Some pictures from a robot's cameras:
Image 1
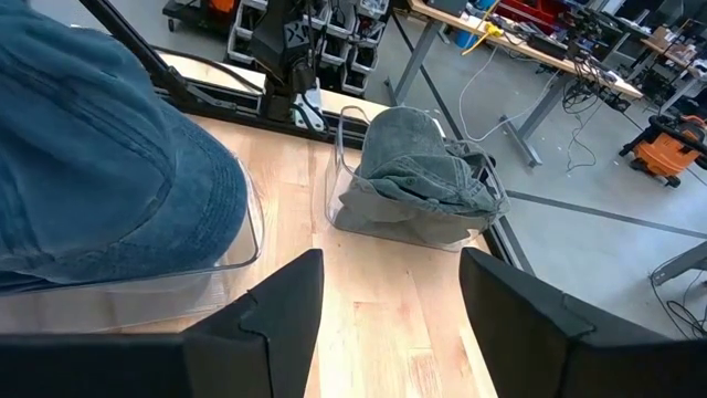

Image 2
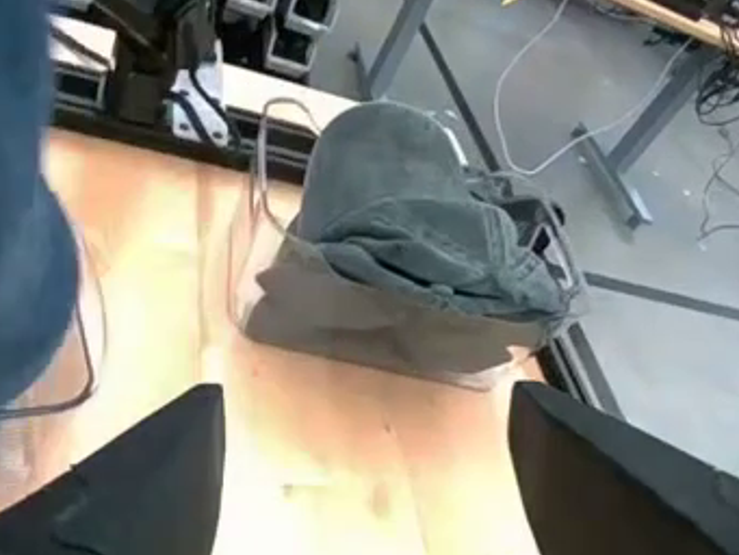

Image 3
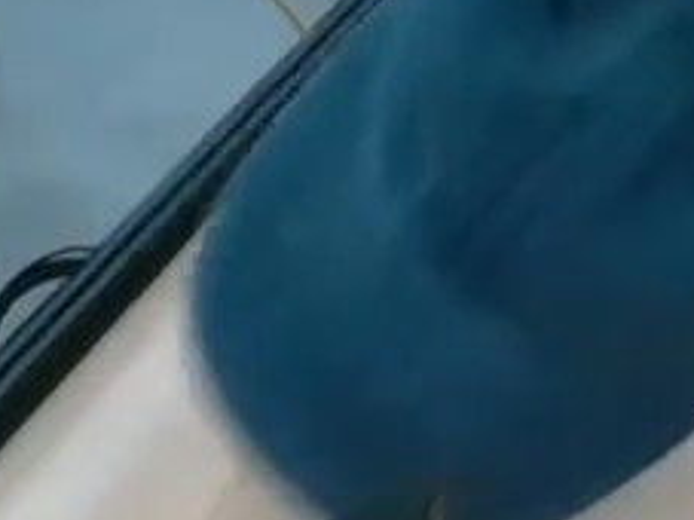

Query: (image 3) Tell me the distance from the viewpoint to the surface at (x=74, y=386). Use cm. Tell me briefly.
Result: Depth: 48 centimetres.
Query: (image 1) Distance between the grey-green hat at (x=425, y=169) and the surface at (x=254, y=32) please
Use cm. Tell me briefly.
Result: Around 31 centimetres.
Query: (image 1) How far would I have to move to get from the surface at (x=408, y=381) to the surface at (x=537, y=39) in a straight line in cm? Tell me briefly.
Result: Roughly 244 centimetres in a straight line.
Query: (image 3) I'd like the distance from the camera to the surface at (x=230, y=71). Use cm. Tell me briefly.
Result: Somewhere near 233 centimetres.
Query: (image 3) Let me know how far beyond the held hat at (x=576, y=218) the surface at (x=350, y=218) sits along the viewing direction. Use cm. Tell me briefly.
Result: About 3 centimetres further away.
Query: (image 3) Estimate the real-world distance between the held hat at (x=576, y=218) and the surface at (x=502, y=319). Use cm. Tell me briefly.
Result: Just about 3 centimetres.
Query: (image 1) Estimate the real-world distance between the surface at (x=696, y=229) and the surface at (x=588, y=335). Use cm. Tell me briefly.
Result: That's roughly 416 centimetres.
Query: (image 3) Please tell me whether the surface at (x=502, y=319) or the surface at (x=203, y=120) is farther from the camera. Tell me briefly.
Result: The surface at (x=203, y=120), it's more distant.
